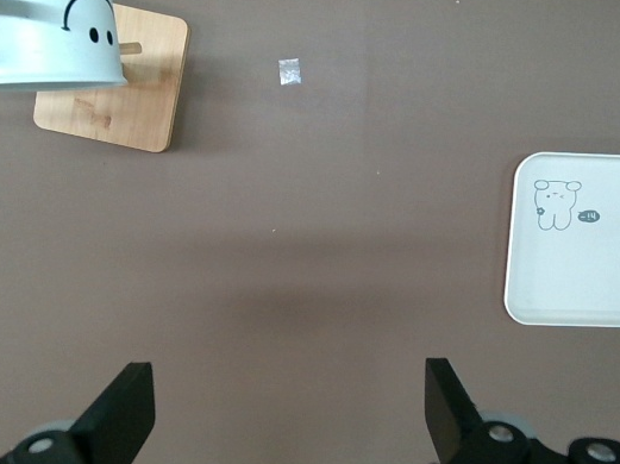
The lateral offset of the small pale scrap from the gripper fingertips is 3 cm to the left.
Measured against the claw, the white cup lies left.
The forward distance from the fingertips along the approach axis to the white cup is 12 cm.
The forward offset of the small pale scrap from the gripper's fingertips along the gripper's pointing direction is 41 cm.
